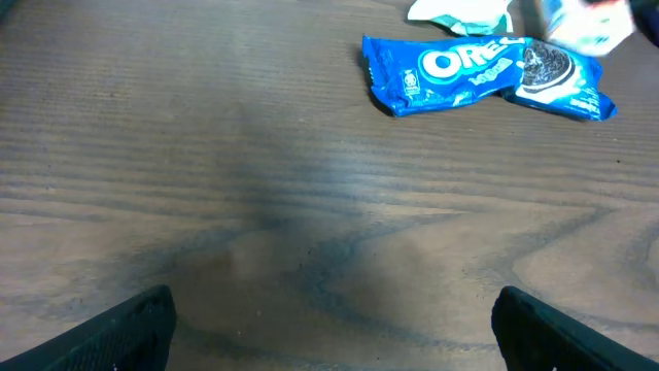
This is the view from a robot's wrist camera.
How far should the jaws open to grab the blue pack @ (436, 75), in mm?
About 48 mm
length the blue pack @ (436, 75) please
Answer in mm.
About 105 mm
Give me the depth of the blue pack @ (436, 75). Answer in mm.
About 217 mm
